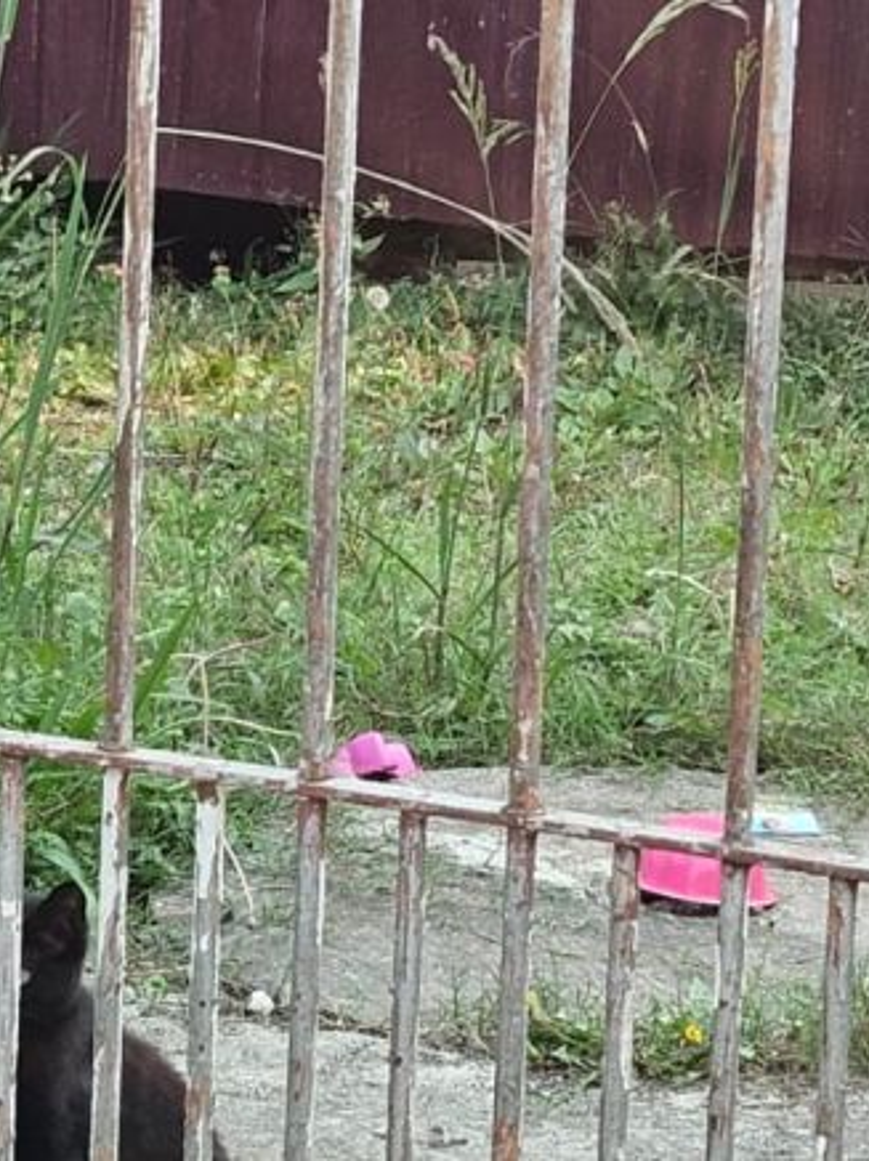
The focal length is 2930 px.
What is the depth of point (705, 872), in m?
5.28
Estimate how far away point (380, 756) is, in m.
5.39
